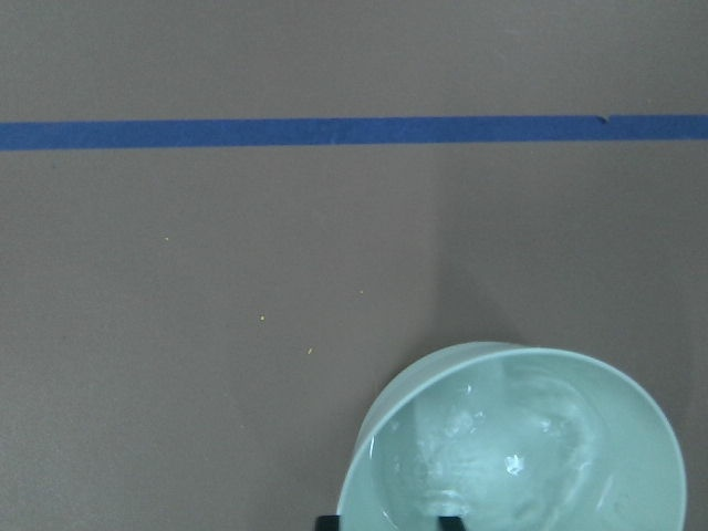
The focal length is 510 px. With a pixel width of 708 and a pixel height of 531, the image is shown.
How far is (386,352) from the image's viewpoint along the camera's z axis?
21.0 cm

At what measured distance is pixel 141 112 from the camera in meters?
0.19

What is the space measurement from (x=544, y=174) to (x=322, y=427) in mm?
137

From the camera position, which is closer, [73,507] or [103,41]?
[103,41]

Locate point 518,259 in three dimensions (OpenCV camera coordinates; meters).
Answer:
(0.067, -0.003, 0.210)

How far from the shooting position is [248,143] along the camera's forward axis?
195mm

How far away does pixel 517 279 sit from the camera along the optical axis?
211 mm

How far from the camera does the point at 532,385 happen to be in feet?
0.68

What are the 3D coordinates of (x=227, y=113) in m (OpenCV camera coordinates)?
(-0.048, -0.058, 0.193)

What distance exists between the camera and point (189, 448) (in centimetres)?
20.8

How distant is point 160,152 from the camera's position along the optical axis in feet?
0.63

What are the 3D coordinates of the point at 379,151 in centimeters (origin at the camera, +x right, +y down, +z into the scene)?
(1.0, -4.5, 20.0)

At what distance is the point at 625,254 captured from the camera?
214 millimetres

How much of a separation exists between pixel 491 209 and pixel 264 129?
0.310 ft

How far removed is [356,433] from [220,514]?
0.215 ft

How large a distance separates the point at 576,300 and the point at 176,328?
0.16 meters

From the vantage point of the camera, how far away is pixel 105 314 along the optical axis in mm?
198

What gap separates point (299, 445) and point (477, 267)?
0.339 feet

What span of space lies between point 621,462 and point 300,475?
128 mm
